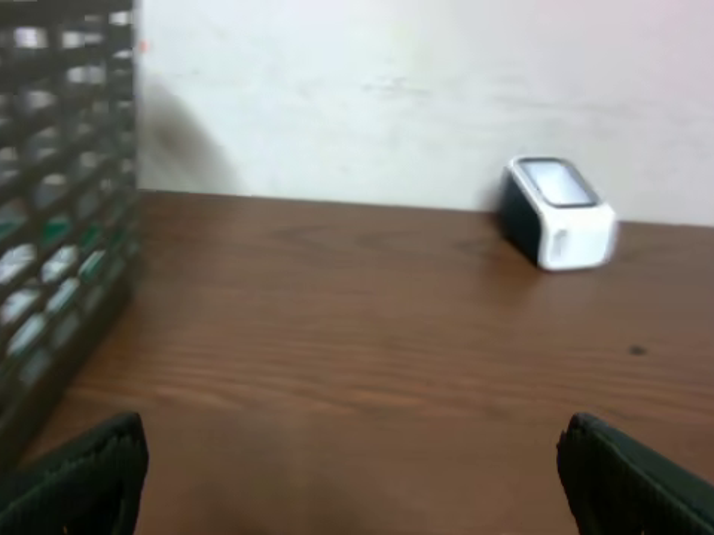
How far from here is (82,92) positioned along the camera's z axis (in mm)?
272

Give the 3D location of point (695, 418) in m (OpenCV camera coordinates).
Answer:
(0.242, 0.108, 0.346)

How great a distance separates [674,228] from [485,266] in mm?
325

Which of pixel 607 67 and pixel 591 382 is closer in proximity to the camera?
pixel 591 382

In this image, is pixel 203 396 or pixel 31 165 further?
pixel 203 396

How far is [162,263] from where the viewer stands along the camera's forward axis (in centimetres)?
46.0

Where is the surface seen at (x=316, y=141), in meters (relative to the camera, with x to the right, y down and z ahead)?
(-0.050, -0.153, 0.587)

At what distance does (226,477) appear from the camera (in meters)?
0.272

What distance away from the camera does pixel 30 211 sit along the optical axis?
0.755ft

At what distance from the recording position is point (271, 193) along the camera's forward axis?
619 mm

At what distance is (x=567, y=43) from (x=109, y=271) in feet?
1.716

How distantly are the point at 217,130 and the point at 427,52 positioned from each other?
0.851ft

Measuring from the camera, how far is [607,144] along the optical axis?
1.964 feet

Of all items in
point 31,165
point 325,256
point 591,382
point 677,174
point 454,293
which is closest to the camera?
point 31,165

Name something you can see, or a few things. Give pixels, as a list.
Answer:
- mesh (5,223)

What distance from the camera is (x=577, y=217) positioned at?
493mm

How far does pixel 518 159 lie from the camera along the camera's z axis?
549mm

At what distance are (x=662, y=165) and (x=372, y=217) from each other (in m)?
0.377
